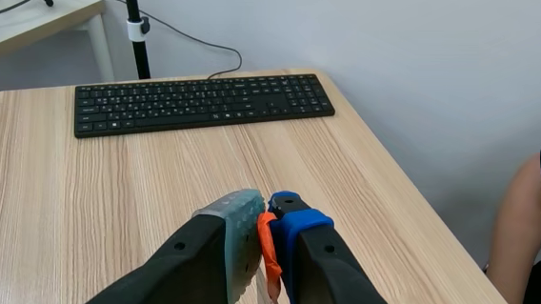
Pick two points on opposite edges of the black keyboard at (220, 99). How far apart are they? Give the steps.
Physical span ≈ 41.1 cm
Edges: (75, 112), (324, 91)
Span in pixels = sqrt((324 - 75)^2 + (112 - 91)^2) = 250 px
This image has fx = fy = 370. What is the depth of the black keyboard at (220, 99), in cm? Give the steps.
Distance from the camera = focal length * physical span / span in pixels = 370 * 41.1 / 250 = 60.8 cm
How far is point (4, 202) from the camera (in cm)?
44.8
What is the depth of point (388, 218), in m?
0.52
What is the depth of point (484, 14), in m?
0.61
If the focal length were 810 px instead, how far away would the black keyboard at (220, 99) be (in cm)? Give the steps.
Distance from the camera = focal length * physical span / span in pixels = 810 * 41.1 / 250 = 133.2 cm
